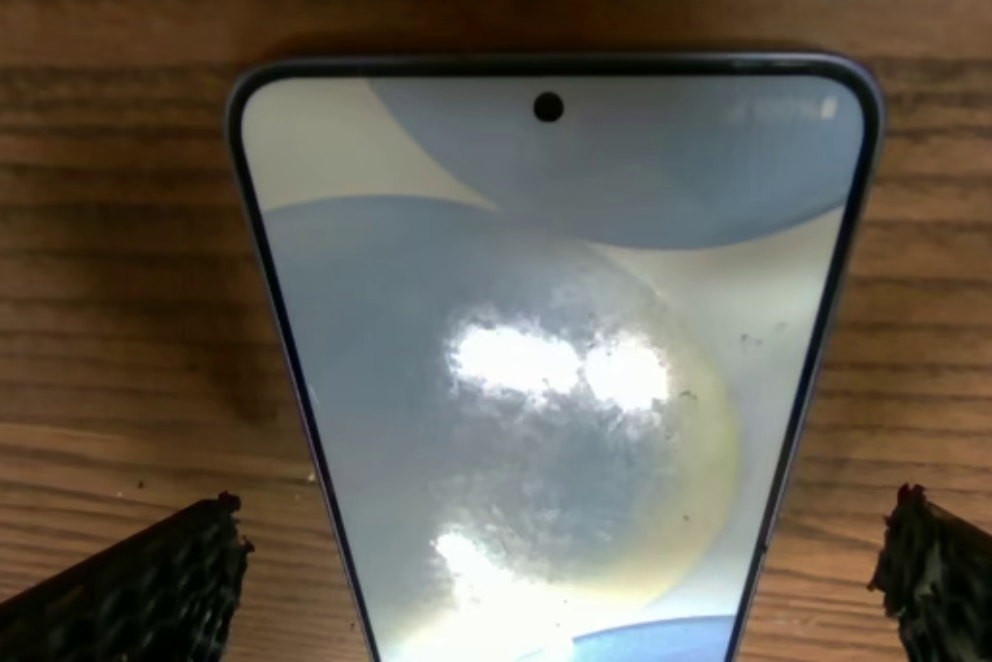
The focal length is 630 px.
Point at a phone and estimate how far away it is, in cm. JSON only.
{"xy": [552, 226], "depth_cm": 7.8}
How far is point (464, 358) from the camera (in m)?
0.09
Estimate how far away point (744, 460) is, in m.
0.10
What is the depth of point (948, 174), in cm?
8.3
